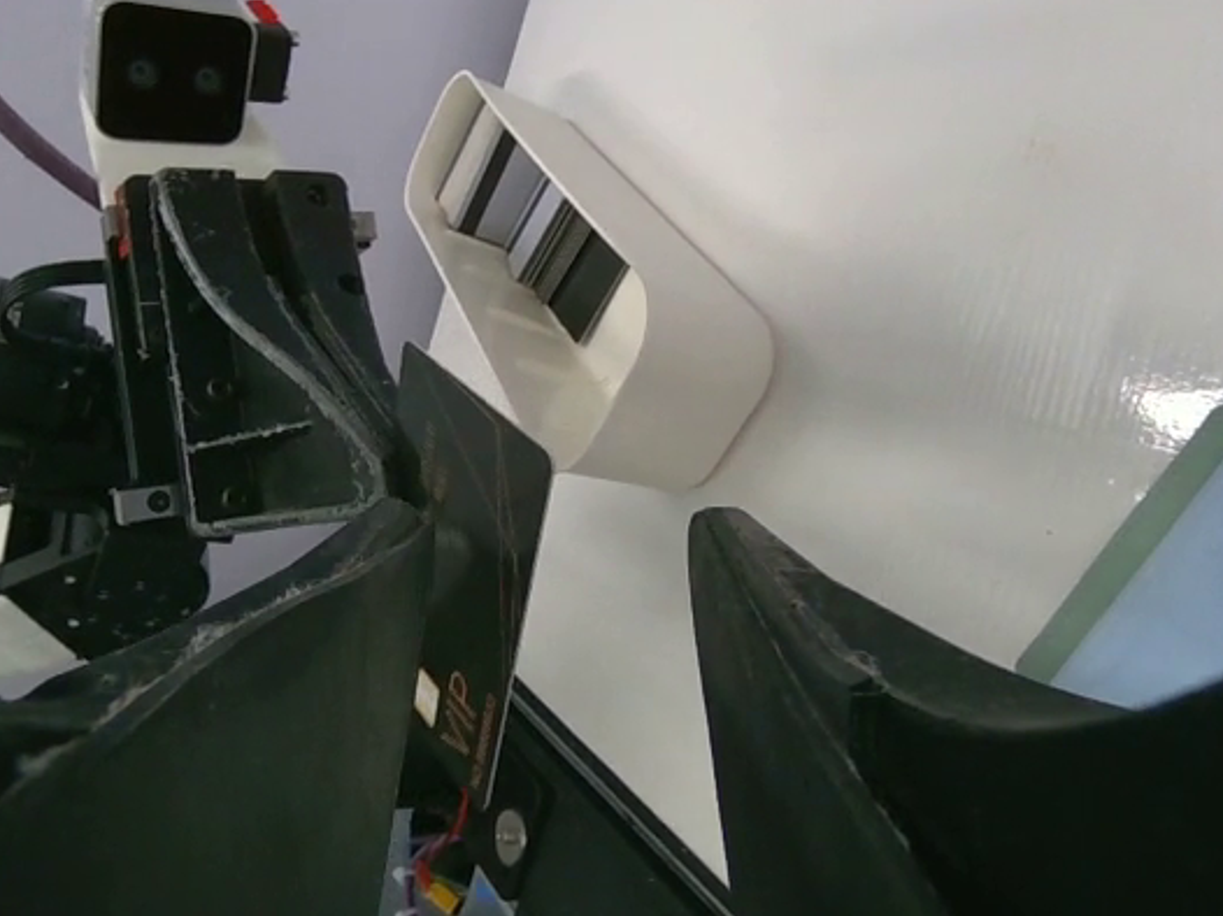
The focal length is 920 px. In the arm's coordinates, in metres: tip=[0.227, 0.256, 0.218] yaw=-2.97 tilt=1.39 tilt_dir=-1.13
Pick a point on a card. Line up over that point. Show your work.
Card: pixel (475, 554)
Going straight down, the gripper lands at: (1163, 628)
Offset right in the picture ≈ -0.030 m
Offset up in the picture ≈ 0.000 m
Picture right, in the arm's axes = (cos(yaw), sin(yaw)) = (cos(-2.97), sin(-2.97)) = (-0.985, -0.171)
Picture up, in the arm's axes = (-sin(yaw), cos(yaw)) = (0.171, -0.985)
Move = offset right × picture right + offset up × picture up = -0.030 × (-0.985, -0.171) + 0.000 × (0.171, -0.985) = (0.030, 0.005) m
Target = tip + move = (0.227, 0.256) + (0.030, 0.005) = (0.257, 0.261) m
Distance to move = √(0.030² + 0.005²) = 0.030 m
Lined up before moving (within 0.02 m)? 0.030 ≥ 0.02, so no
